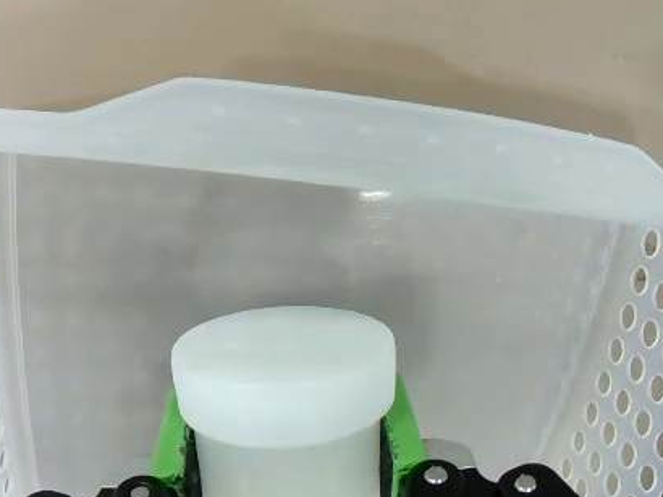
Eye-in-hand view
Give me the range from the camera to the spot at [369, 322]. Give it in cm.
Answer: It's 13.7 centimetres away.
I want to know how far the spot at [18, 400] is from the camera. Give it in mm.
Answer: About 162 millimetres.
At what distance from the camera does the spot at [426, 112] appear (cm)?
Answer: Approximately 7.5 centimetres.
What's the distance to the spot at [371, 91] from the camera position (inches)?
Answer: About 5.7 inches from the camera.
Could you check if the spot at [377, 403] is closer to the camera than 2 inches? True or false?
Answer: False
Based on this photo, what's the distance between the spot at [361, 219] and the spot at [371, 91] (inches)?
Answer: Around 1.4 inches, point to point.
